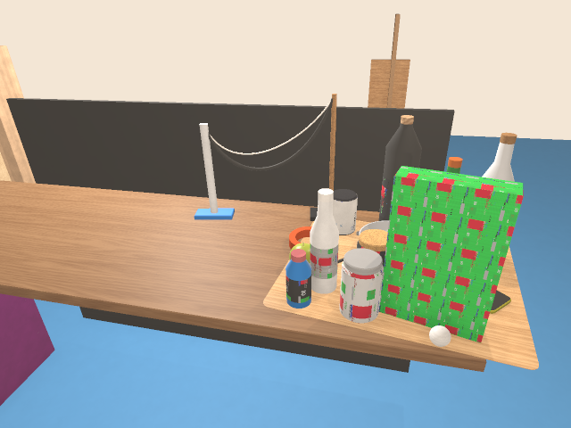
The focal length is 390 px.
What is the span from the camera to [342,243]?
1.02 meters

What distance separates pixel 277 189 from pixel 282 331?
0.81 meters

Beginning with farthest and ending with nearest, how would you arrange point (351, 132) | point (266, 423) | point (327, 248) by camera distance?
point (266, 423) > point (351, 132) > point (327, 248)

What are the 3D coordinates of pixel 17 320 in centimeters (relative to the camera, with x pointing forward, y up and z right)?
(172.3, -47.6, -119.7)

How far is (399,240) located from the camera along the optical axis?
0.69m

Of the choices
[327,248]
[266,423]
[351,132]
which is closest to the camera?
[327,248]

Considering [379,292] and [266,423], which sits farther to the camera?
[266,423]

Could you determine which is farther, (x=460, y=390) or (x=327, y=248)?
(x=460, y=390)

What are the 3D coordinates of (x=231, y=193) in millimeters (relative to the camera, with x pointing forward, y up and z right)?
(1556, 85, -218)

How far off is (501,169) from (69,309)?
229.2 centimetres

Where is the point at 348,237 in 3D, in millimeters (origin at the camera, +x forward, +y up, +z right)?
(1046, -64, 170)

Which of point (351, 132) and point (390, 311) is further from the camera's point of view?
point (351, 132)

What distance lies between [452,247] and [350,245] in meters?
0.38

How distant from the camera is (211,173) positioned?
1.10 m

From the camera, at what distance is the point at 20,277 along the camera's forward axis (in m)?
0.92

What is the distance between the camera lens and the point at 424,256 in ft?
2.25

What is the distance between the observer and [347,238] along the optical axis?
1.04 meters

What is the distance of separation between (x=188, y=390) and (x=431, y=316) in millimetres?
1356

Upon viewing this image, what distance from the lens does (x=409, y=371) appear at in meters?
1.78

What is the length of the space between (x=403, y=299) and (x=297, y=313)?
212 millimetres

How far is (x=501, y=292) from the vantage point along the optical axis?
2.728 feet

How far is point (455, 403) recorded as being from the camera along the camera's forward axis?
5.361ft

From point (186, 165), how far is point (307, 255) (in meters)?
0.85
